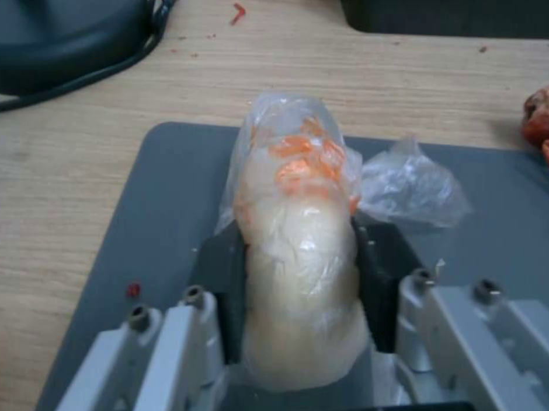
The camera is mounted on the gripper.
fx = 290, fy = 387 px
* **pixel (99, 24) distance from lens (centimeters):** 21.6
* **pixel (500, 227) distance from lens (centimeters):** 16.3
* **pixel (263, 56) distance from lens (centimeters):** 24.4
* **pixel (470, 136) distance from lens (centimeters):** 20.3
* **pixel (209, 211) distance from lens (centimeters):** 16.3
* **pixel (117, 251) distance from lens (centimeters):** 14.9
